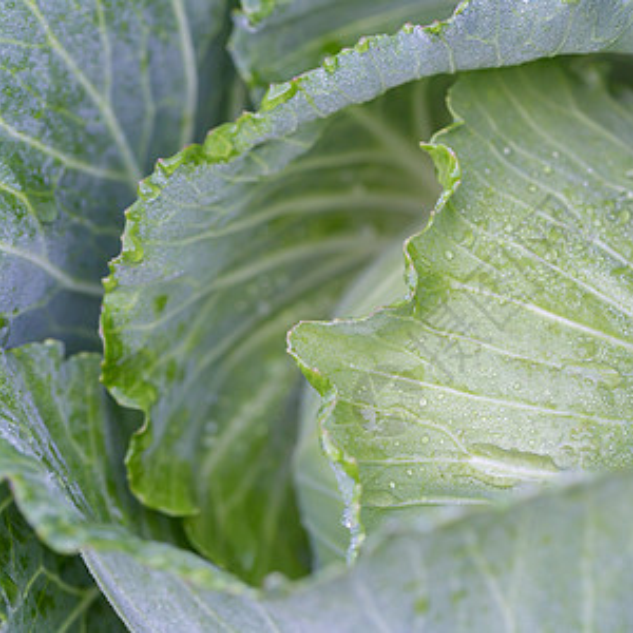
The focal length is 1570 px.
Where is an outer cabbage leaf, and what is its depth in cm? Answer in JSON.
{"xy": [247, 311], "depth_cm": 44.2}
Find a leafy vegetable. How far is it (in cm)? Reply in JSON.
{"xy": [534, 307], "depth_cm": 36.5}
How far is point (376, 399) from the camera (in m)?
0.366
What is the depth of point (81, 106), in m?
0.413
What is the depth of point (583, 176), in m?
0.381
